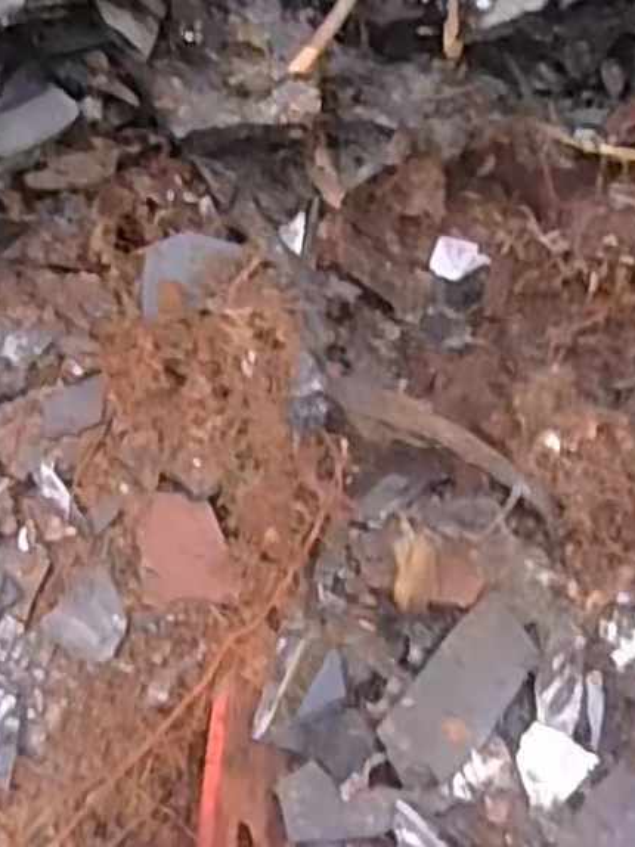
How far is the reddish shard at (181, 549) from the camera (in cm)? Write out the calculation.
Edge pixels: (164, 491), (164, 607)
Real size ≈ 7.1 cm
Apparent size = 607 - 491 = 116 px
Focal length ≈ 1040 px
Distance from the camera = focal length × real size / apparent size = 1040 × 7.1 / 116 = 63.7 cm
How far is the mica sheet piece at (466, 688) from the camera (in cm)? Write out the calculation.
Edge pixels: (520, 618), (399, 778)
Real size ≈ 12.5 cm
Apparent size = √((520 - 399)² + (778 - 618)²) = 201 px
Distance from the camera = focal length × real size / apparent size = 1040 × 12.5 / 201 = 64.7 cm
